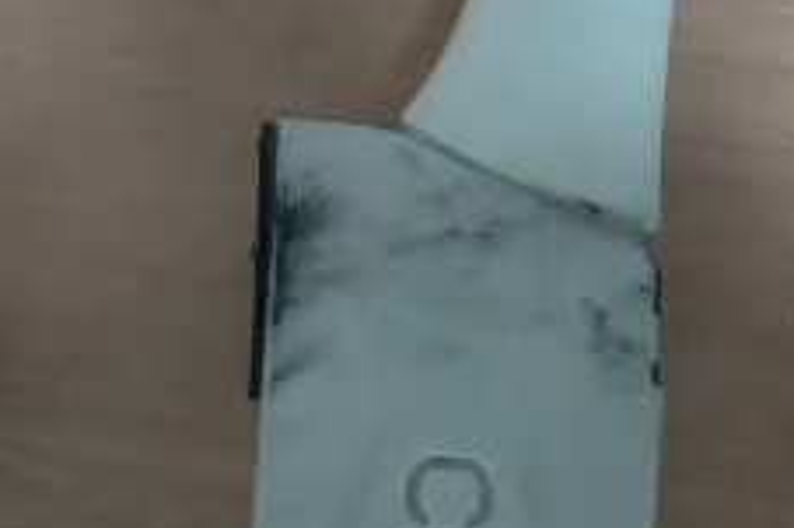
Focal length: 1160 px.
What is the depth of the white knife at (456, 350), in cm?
12.2
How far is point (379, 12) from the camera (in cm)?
14.5
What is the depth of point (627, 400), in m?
0.122
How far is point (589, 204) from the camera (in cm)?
12.5
